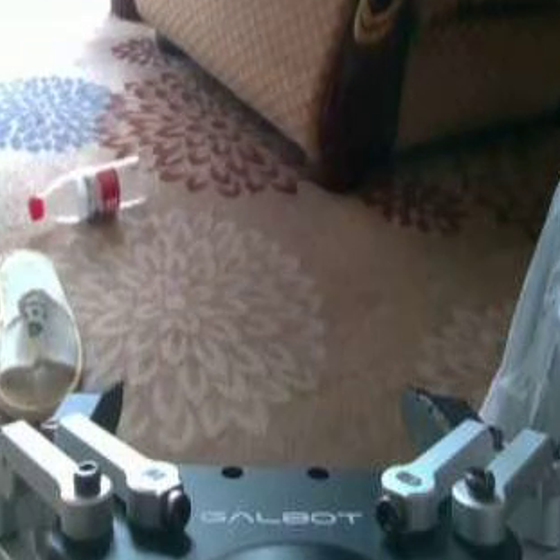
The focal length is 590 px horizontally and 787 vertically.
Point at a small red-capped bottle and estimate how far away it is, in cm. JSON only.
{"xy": [81, 195], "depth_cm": 97.0}
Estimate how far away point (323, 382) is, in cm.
75.7
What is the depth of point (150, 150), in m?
1.221
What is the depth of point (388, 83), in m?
1.116
